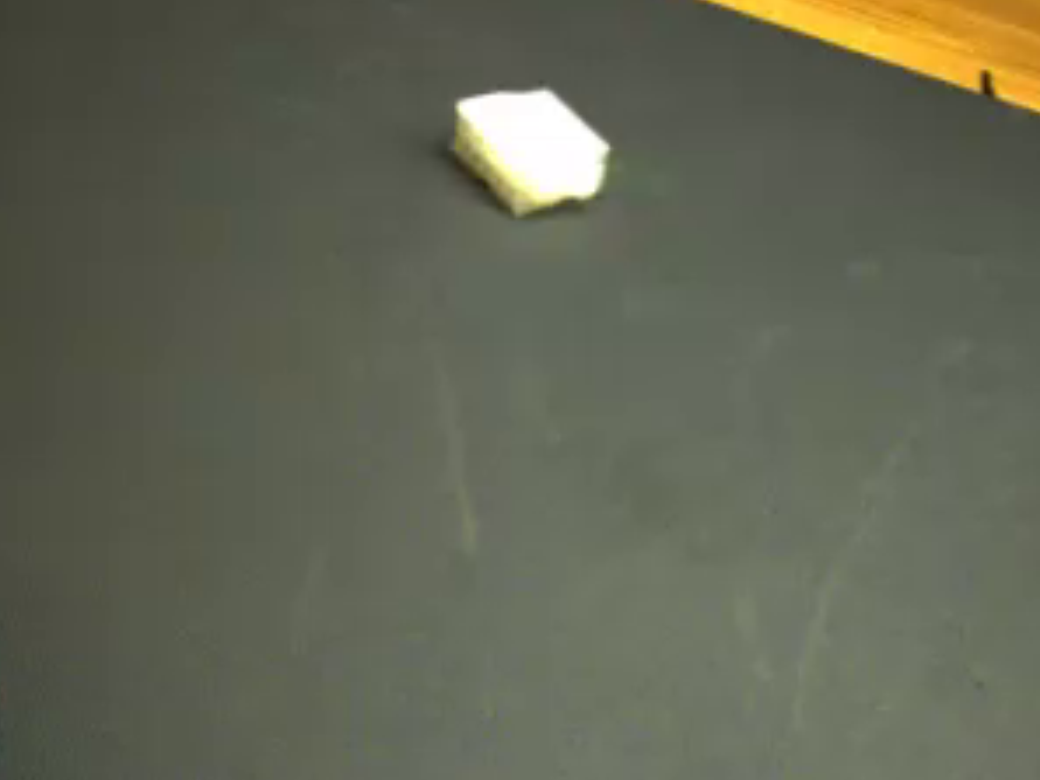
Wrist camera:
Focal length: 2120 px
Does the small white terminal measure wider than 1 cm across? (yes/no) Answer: yes
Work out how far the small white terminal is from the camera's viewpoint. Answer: 37.8 cm
